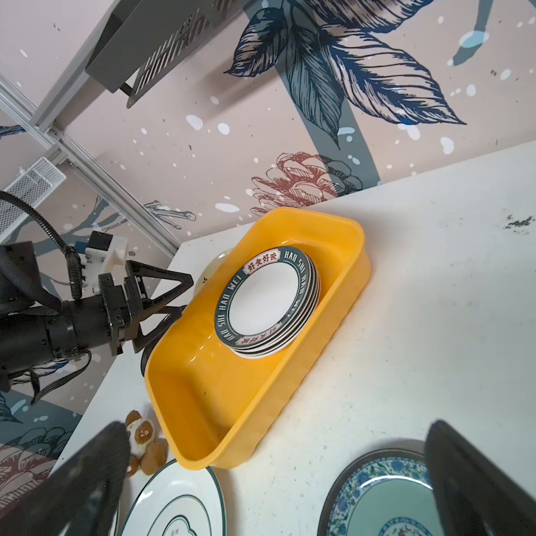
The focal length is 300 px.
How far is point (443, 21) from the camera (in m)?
0.372
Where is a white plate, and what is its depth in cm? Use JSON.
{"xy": [179, 503], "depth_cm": 38.6}
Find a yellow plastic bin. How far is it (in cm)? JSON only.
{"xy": [221, 395], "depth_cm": 45.3}
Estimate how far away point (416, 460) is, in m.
0.267
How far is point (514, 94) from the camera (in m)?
0.401
